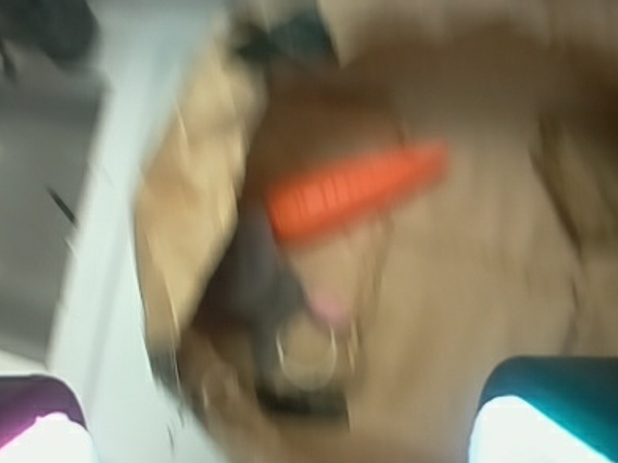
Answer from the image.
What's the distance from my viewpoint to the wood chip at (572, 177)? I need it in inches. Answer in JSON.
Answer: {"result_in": 11.4}
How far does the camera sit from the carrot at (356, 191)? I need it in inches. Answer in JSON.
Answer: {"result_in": 11.5}
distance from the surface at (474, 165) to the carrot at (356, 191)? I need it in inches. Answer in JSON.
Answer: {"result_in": 2.6}
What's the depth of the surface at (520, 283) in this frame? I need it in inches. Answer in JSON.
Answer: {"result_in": 11.4}
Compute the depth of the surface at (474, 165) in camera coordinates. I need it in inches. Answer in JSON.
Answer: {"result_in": 11.6}
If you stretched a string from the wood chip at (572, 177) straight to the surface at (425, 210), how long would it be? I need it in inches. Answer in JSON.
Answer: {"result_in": 3.2}
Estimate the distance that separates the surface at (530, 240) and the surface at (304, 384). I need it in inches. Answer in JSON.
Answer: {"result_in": 5.7}
